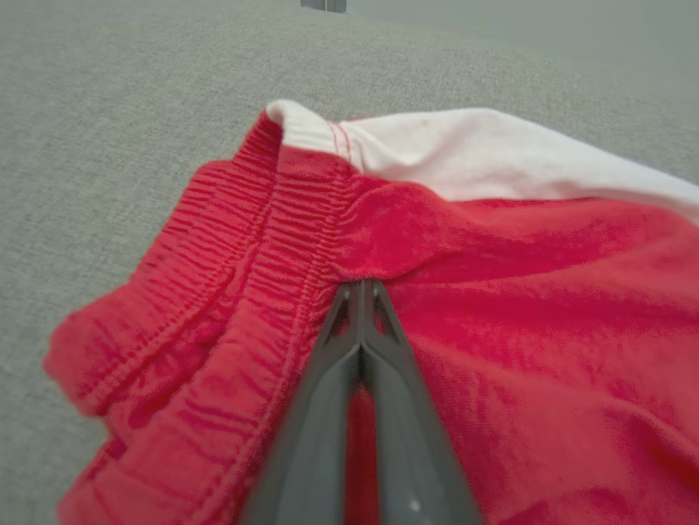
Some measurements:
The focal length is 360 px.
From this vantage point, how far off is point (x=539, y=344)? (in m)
0.106 m
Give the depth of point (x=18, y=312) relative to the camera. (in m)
0.108 m
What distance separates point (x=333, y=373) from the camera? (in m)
0.072 m
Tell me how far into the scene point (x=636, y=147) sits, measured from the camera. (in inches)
6.6 in
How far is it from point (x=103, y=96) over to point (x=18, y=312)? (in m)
0.115 m
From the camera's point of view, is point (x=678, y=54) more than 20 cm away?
yes
